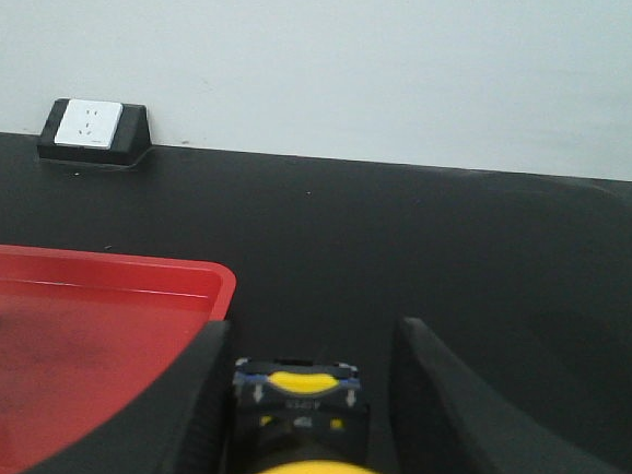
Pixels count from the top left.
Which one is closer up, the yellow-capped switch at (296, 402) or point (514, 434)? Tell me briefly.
It's point (514, 434).

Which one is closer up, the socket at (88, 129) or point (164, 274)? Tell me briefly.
It's point (164, 274).

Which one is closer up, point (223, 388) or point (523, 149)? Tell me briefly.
It's point (223, 388).

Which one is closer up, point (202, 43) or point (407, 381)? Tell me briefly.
It's point (407, 381).

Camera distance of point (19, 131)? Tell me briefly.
Maybe 928mm.

